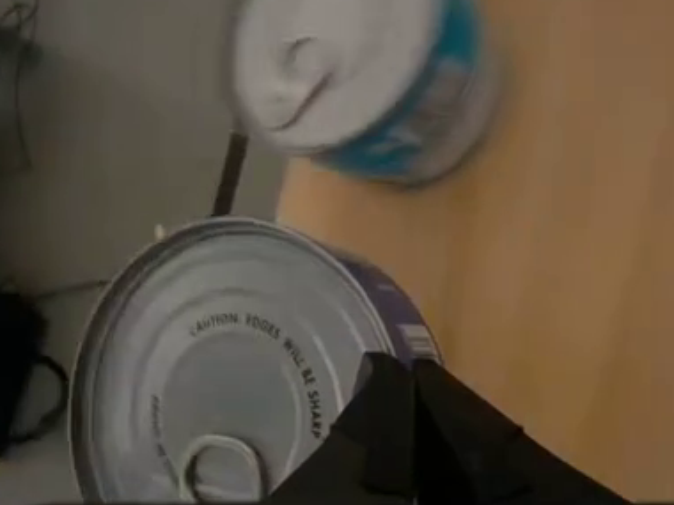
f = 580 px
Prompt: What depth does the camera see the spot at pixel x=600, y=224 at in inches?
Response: It's 7 inches away.

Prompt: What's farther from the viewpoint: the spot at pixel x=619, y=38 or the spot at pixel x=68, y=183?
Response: The spot at pixel x=68, y=183 lies farther out.

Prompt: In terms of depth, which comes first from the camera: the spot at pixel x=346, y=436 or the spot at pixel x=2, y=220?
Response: The spot at pixel x=346, y=436 is closest.

